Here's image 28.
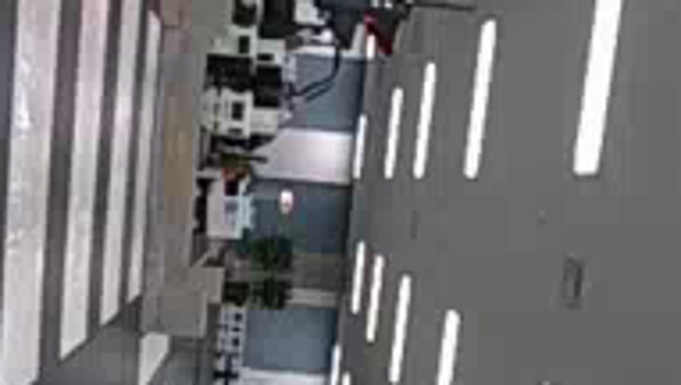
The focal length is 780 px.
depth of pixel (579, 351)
Somewhere near 4.06 metres.
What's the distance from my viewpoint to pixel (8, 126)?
It's about 2.95 metres away.
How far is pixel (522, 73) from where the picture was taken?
Roughly 5.69 metres from the viewpoint.
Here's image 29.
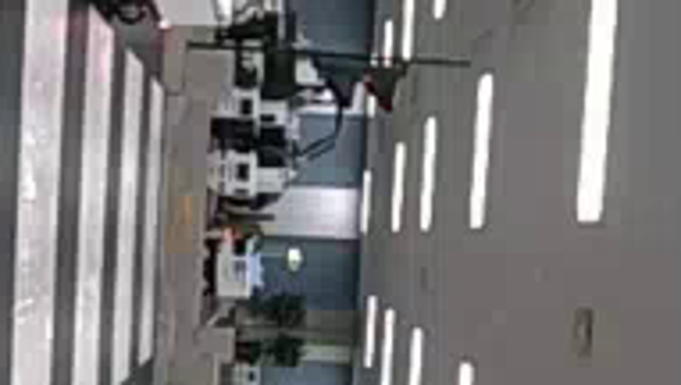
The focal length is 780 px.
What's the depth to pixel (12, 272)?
Depth: 2.95 metres.
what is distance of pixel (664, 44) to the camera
That's 3.69 metres.
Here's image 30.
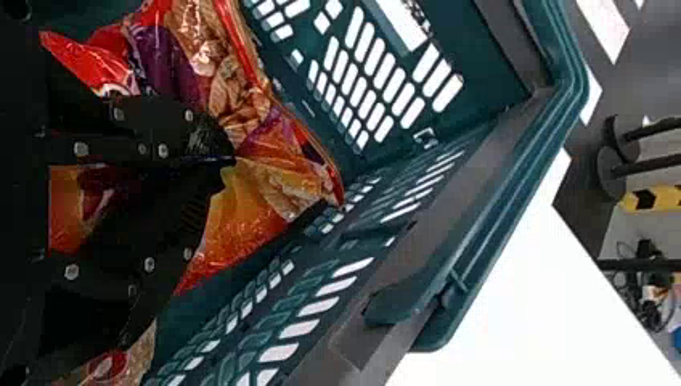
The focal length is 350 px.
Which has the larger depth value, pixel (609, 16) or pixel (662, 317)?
Pixel (609, 16) sits farther back.
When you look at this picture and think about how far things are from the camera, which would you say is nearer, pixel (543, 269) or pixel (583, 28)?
Pixel (543, 269).
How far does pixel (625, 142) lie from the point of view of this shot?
Its depth is about 2.18 metres.
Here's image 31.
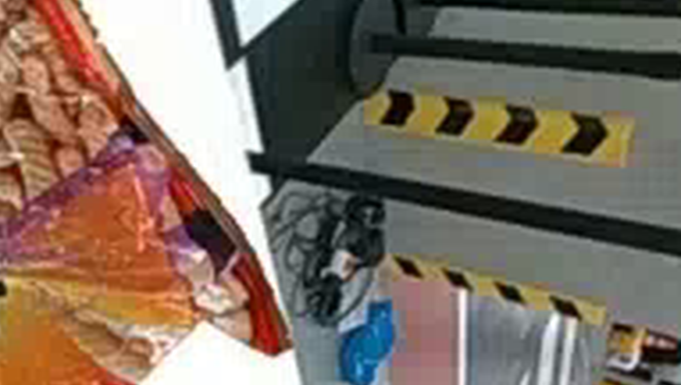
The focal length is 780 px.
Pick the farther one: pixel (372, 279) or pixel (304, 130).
Pixel (372, 279) is more distant.
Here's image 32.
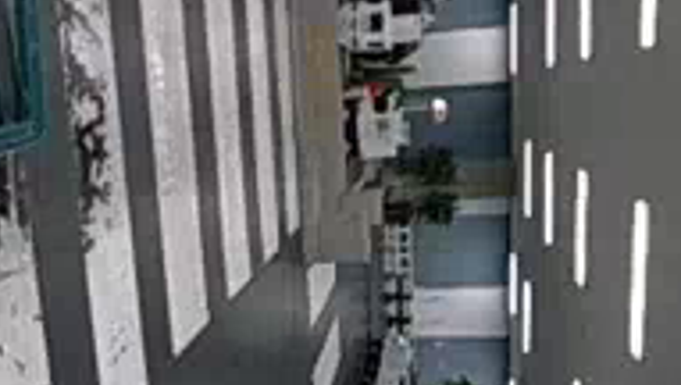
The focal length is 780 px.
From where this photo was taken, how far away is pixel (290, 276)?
6.02 metres, roughly.
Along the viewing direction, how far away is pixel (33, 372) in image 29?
Roughly 3.23 metres from the viewpoint.
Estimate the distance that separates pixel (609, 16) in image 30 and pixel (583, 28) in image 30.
Looks like 0.46 metres.
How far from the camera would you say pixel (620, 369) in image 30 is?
The depth is 0.39 metres.
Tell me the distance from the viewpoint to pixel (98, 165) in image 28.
Roughly 4.48 metres.
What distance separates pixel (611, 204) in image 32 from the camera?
Looks like 7.31 metres.
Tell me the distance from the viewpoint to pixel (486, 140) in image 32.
13.77 metres.
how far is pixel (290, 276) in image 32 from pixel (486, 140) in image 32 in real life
Around 8.38 metres, point to point.
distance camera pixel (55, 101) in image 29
Pixel (55, 101) in image 29 sits about 3.46 metres away.
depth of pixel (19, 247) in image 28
Roughly 3.16 metres.
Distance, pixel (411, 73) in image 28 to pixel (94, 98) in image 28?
It's about 6.24 metres.
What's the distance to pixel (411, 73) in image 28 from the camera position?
That's 10.01 metres.
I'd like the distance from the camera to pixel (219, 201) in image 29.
The camera is 9.84 metres from pixel (219, 201) in image 29.
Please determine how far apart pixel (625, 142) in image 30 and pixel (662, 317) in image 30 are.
1.05 metres or so.
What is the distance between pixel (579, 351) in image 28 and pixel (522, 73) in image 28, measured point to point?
My estimate is 2.30 metres.
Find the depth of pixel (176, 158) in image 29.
6.94 metres or so.
